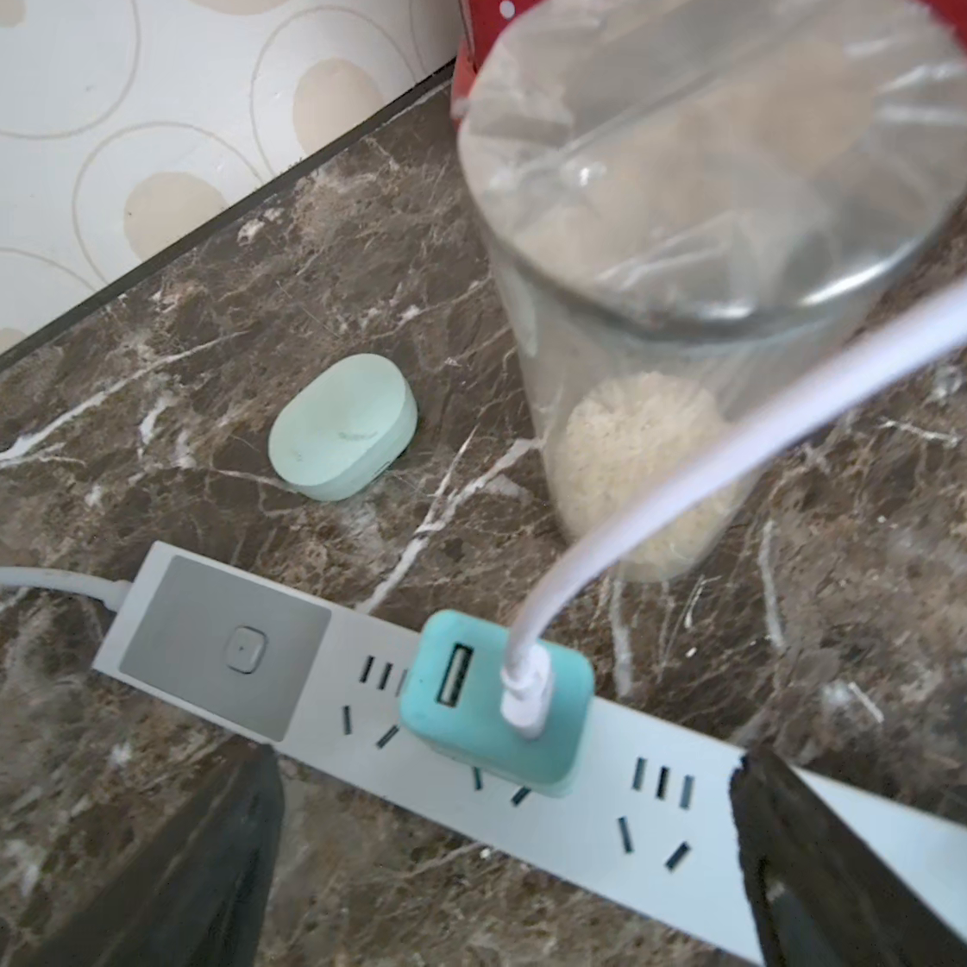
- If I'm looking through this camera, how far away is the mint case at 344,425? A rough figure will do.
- approx. 220 mm
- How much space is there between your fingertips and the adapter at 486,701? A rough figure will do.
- approx. 30 mm
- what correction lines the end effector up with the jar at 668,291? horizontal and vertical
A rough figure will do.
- 19 mm right / 72 mm up
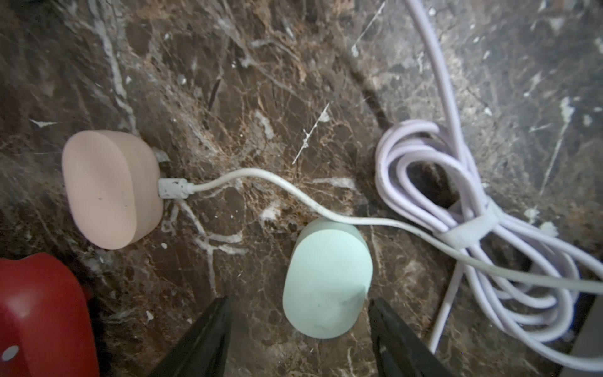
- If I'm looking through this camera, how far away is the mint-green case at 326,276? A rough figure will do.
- approx. 102 mm
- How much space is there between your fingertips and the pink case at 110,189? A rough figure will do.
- approx. 107 mm
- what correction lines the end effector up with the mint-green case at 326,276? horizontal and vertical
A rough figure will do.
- 13 mm right / 6 mm up
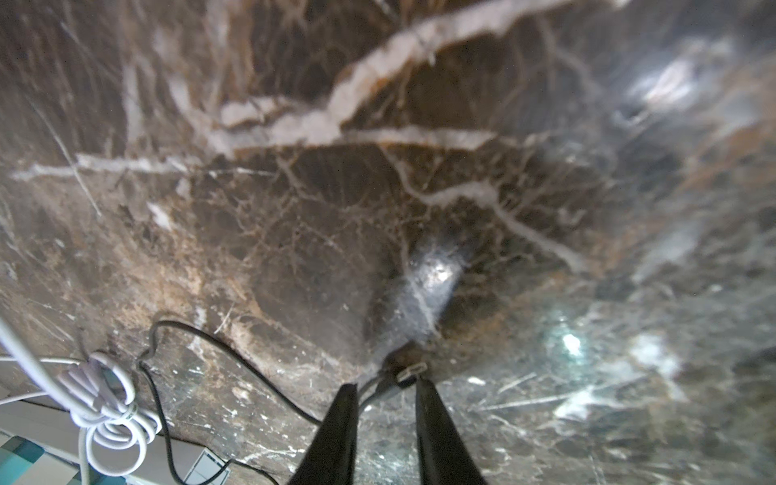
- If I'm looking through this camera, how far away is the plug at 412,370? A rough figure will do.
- approx. 96 mm
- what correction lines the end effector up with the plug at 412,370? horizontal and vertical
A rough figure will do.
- 8 mm right / 7 mm up
